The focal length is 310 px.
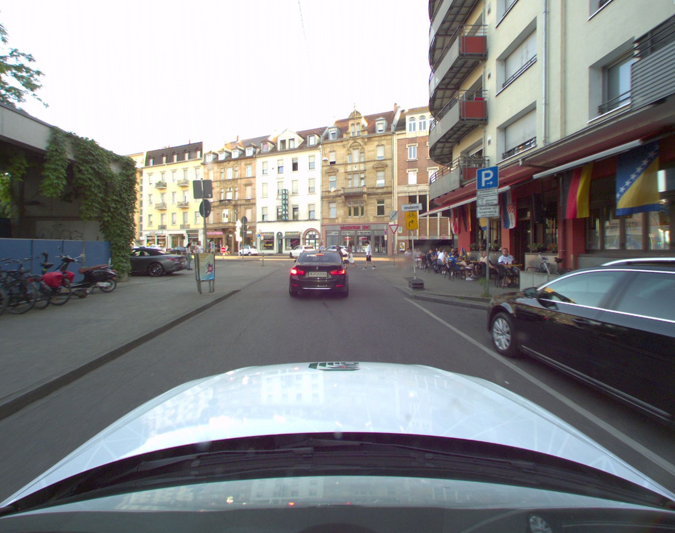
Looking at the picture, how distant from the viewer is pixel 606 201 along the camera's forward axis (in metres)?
8.43

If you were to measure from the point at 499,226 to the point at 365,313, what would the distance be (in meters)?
9.85

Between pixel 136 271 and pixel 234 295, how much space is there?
25.5ft

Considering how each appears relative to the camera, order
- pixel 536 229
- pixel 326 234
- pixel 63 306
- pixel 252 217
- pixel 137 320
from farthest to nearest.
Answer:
pixel 252 217
pixel 326 234
pixel 536 229
pixel 63 306
pixel 137 320

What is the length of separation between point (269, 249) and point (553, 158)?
144 feet

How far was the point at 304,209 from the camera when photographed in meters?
46.7

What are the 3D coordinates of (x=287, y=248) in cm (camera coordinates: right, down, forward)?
(-796, -284, 4844)

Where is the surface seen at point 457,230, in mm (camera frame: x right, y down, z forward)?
(6588, -1958, 16945)

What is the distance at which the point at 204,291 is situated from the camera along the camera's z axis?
995 cm

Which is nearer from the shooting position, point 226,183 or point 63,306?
point 63,306

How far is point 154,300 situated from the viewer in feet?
26.8

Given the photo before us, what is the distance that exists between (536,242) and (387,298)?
638 cm

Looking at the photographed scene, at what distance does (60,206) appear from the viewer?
11711 mm

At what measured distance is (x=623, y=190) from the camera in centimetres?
728

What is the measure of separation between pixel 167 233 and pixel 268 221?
903 inches

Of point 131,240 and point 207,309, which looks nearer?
point 207,309

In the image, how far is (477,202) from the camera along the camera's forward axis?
878 cm

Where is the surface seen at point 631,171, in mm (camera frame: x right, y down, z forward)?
(6725, -2164, 7105)

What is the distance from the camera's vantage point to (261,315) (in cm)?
696

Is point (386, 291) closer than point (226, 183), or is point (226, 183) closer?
point (386, 291)

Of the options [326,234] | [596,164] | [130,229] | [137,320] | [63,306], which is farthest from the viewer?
[326,234]

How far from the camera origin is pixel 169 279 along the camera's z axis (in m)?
14.0

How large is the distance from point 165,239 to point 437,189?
56697mm
